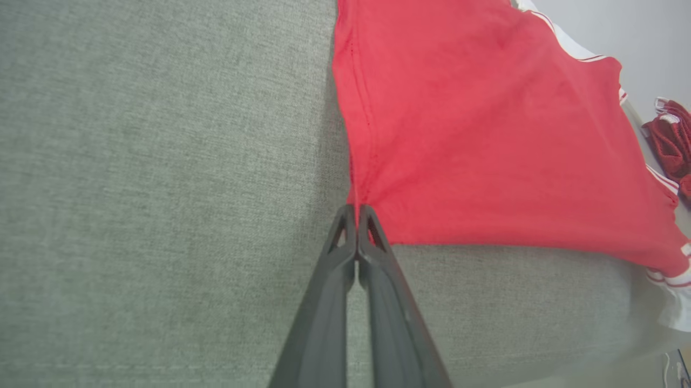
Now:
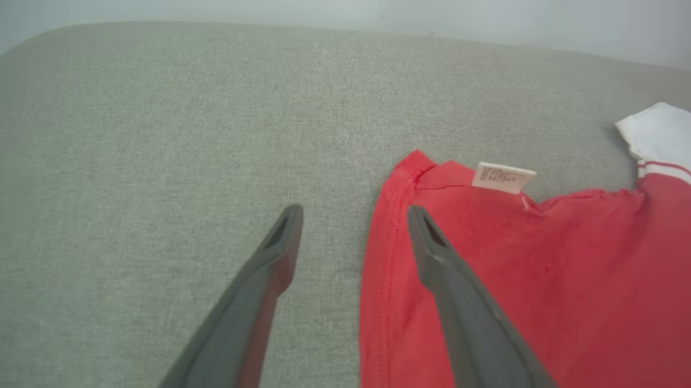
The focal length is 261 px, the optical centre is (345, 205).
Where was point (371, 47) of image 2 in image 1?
out of view
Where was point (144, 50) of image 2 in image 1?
out of view
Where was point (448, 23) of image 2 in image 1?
out of view
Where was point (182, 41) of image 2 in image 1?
out of view
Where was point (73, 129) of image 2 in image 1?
out of view
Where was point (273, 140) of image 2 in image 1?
out of view
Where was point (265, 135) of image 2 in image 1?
out of view
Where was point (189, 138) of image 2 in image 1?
out of view
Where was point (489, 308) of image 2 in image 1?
on the gripper
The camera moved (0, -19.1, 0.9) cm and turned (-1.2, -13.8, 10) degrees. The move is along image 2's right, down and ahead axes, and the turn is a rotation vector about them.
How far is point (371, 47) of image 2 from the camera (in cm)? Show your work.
In image 1: out of view, so can't triangulate
Depth by eye ≈ 26.6 cm
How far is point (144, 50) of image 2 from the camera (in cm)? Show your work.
In image 1: out of view, so can't triangulate
Depth by eye ≈ 23.4 cm
